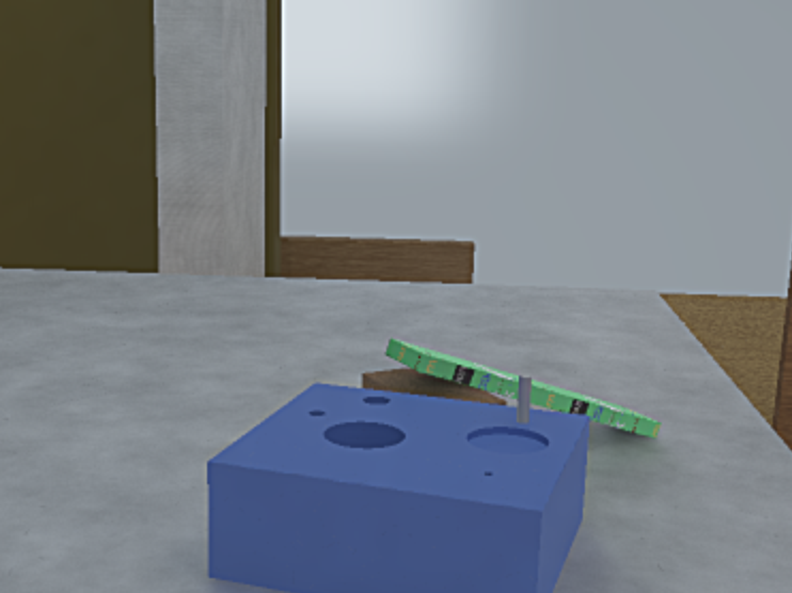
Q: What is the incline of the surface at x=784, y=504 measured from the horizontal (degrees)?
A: about 0 deg
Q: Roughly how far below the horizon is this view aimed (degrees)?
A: about 12 deg
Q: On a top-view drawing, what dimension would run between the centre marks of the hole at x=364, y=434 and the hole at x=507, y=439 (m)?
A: about 0.072m
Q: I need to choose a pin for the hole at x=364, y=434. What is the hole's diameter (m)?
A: about 0.042m
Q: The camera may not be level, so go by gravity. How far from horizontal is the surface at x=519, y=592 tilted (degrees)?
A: about 90 deg
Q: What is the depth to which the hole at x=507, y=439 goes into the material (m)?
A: about 0.004m
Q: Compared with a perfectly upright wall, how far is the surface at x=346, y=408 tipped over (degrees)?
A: about 90 deg
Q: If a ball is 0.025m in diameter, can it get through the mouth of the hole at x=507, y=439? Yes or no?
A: yes
